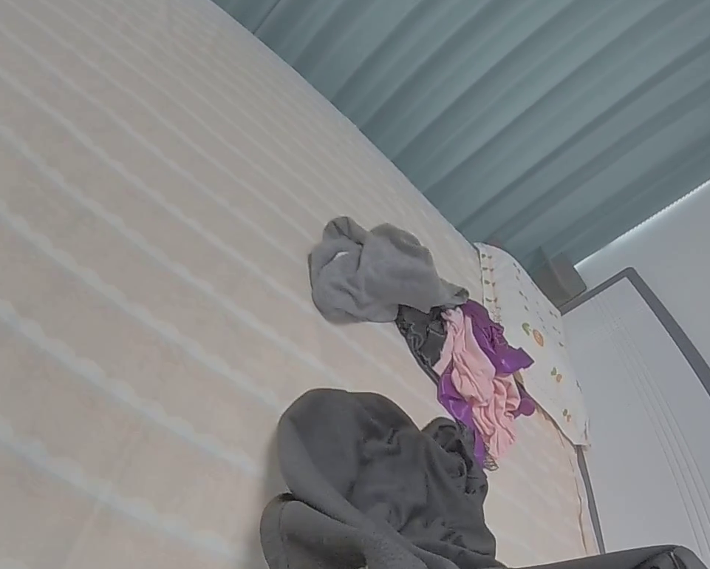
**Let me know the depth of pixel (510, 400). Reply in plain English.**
606 millimetres from the camera.

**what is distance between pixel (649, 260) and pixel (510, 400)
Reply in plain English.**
Around 1166 millimetres, point to point.

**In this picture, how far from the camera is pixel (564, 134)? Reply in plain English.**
About 1451 millimetres from the camera.

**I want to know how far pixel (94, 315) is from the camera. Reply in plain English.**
About 292 millimetres from the camera.

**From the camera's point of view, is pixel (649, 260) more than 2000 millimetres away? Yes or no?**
No.

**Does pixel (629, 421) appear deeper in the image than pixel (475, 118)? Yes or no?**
No.

